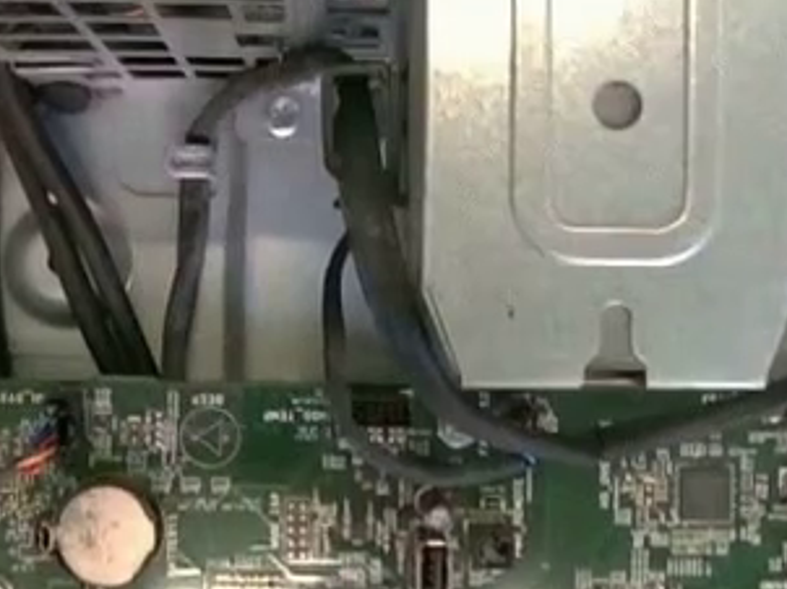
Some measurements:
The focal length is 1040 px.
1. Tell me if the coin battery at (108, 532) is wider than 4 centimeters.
no
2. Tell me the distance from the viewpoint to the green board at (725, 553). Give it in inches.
I'd estimate 8.4 inches.
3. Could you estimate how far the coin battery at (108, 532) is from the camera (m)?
That's 0.206 meters.
